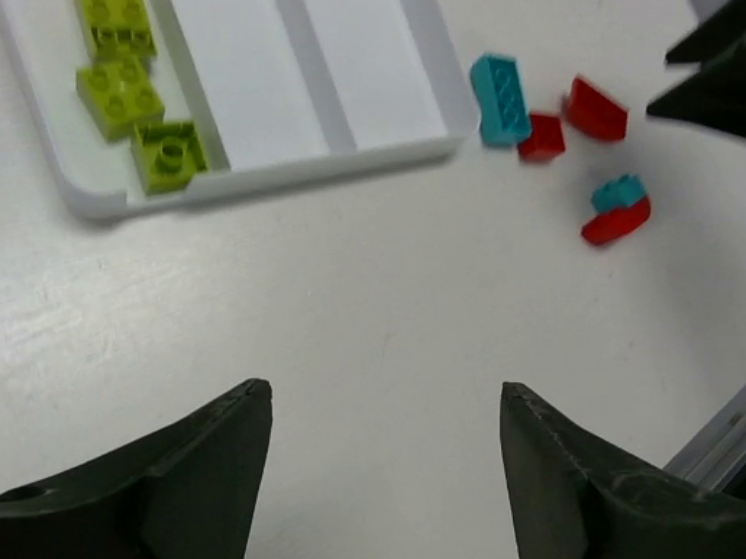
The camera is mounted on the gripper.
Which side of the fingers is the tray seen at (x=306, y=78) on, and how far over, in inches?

left 2.4 in

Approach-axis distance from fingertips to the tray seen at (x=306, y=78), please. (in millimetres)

280 mm

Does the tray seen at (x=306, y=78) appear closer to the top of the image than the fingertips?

yes

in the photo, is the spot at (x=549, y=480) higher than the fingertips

no

